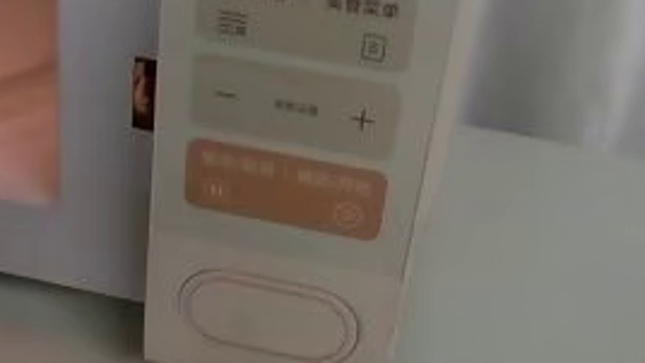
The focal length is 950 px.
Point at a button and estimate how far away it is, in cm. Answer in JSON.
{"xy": [270, 313], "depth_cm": 29.8}
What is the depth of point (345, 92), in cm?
26.0
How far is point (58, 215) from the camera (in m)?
0.318
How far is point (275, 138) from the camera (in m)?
0.270
